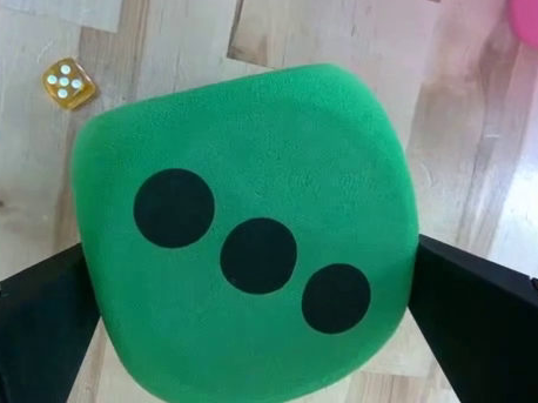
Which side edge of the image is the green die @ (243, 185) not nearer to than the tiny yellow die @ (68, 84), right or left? left
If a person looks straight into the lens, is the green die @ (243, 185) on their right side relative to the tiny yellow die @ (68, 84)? no
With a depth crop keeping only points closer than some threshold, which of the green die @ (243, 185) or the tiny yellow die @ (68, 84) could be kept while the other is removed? the green die
